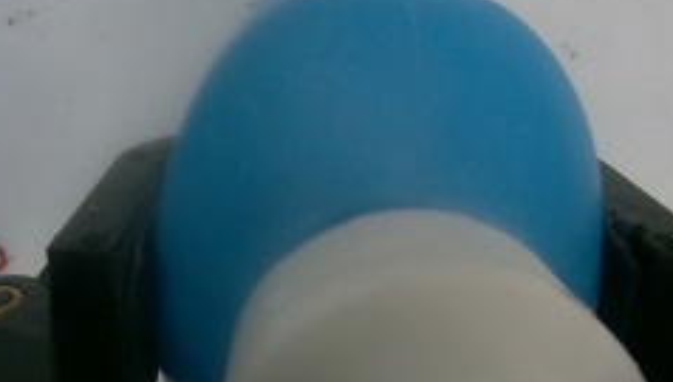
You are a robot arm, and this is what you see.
(1) What is the depth value of the surface at (x=665, y=323)?
Solution: I'd say 8.1 cm.
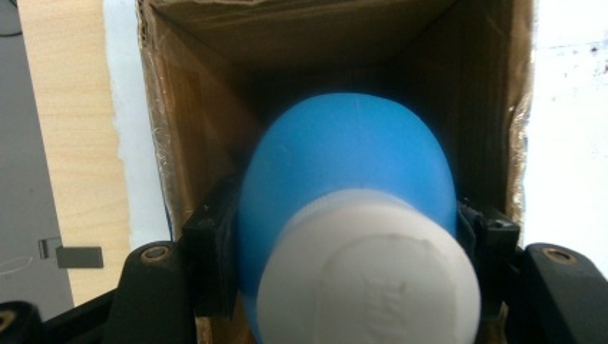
(2) What is the depth value of the white cap @ (x=369, y=280)?
Solution: I'd say 5.2 cm.
